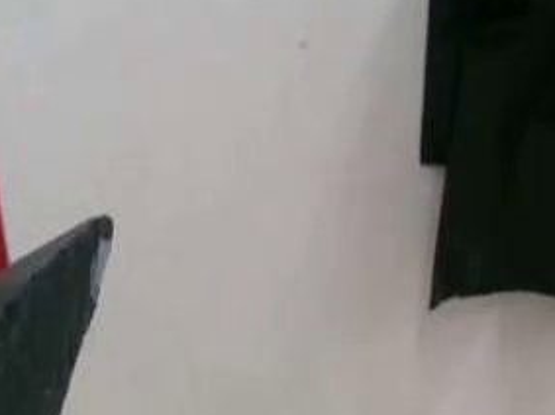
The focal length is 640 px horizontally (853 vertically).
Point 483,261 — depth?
22.4in
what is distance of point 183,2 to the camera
21.0in
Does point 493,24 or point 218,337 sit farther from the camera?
point 218,337
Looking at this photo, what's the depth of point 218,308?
24.3in
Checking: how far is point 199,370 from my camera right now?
25.0in
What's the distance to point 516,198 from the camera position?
21.6in
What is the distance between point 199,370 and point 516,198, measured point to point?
12.9in
